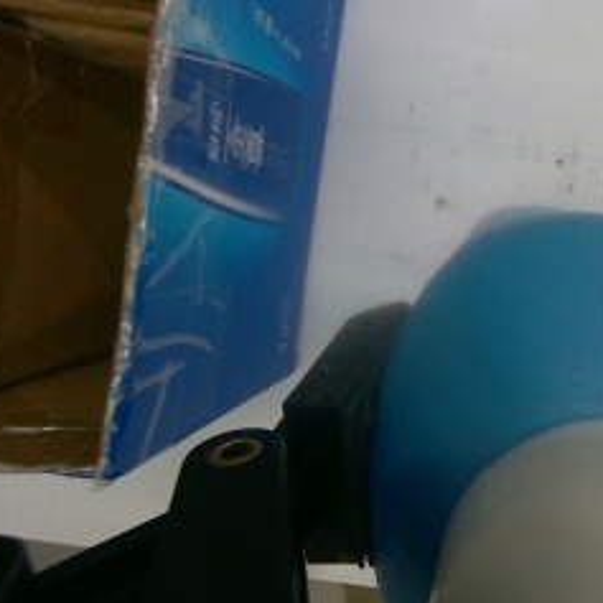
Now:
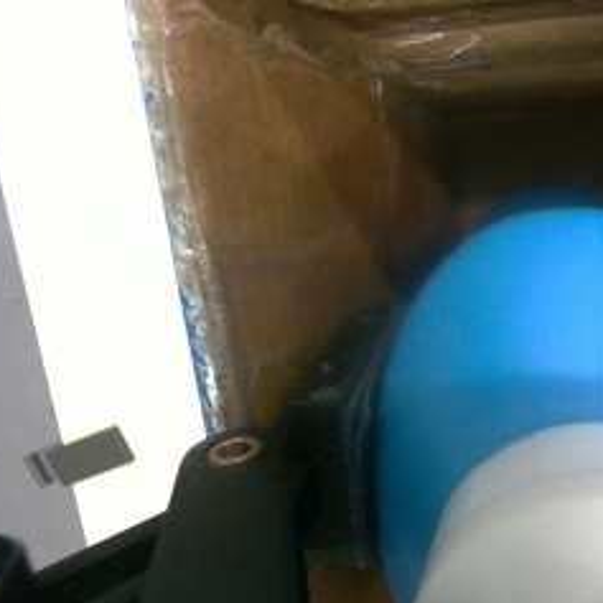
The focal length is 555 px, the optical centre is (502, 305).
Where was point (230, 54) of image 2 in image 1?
out of view
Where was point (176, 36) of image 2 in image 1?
out of view
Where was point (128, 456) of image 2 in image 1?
out of view
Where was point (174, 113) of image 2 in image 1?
out of view
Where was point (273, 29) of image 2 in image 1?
out of view
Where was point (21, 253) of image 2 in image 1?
out of view
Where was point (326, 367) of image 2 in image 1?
on the gripper
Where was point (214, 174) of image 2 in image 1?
out of view
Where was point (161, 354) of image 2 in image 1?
out of view
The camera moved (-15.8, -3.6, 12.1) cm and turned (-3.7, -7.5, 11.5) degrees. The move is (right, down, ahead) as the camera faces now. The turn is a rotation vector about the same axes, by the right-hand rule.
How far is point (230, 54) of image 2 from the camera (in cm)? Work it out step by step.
Same point in image 1: out of view, so can't triangulate
Depth ≈ 7.3 cm
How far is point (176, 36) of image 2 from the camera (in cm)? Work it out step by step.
Same point in image 1: out of view, so can't triangulate
Depth ≈ 6.4 cm
